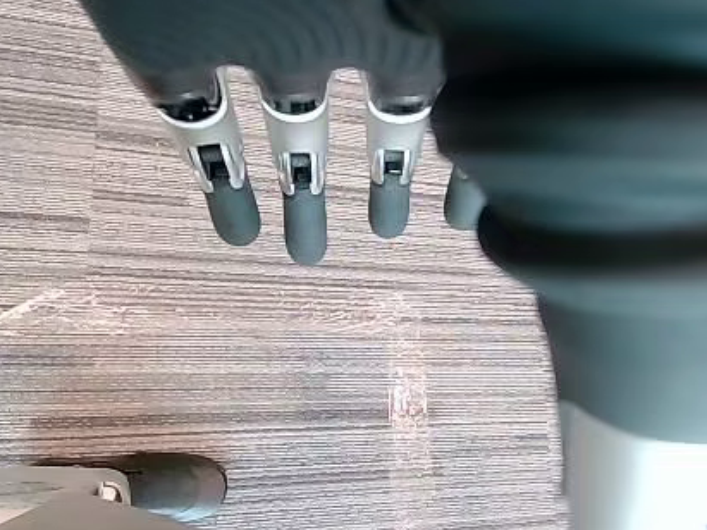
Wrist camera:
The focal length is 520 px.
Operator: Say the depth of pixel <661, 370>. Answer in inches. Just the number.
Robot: 2.5
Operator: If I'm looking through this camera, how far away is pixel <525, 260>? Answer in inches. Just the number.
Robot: 2.8
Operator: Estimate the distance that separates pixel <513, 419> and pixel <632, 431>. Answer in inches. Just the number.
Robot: 23.1
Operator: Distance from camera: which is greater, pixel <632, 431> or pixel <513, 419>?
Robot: pixel <513, 419>
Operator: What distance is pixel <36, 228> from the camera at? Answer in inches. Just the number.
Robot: 20.0
